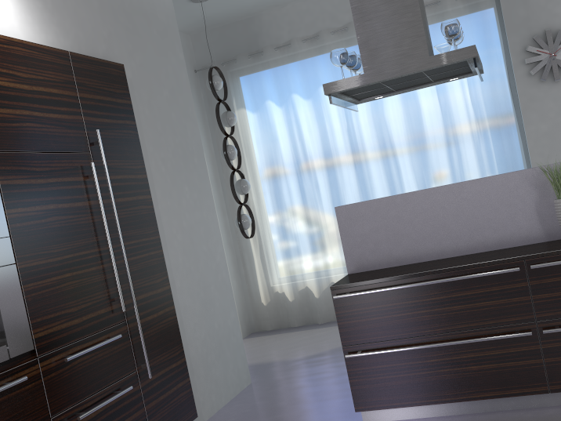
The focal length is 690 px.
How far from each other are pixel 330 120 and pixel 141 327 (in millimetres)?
3978

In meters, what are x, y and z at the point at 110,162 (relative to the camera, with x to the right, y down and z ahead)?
(-1.03, -0.29, 4.24)

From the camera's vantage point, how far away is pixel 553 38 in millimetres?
6674

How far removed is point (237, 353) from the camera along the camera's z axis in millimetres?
5557

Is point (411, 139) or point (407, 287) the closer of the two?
point (407, 287)

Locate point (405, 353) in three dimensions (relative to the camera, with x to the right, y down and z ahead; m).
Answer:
(0.72, 0.82, 3.96)

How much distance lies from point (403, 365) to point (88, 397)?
175 centimetres

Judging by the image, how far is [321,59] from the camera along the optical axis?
750cm

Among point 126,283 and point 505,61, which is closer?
point 126,283

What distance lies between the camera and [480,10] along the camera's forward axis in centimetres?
691

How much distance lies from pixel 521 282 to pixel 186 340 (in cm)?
230

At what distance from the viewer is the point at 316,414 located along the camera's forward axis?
4.49 meters

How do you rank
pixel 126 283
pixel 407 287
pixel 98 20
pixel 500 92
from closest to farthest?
pixel 407 287, pixel 126 283, pixel 98 20, pixel 500 92

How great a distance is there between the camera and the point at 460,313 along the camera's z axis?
3.85m

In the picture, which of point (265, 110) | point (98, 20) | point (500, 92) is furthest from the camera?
point (265, 110)

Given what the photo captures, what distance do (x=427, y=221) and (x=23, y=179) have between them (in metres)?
2.37

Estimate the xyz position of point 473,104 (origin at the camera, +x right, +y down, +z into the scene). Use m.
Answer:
(1.94, -1.06, 6.99)

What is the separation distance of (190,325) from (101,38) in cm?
203

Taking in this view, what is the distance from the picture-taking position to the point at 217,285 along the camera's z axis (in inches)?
214

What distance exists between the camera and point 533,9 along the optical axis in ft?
22.0

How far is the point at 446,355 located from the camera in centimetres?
388

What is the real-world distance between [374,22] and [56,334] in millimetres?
2664
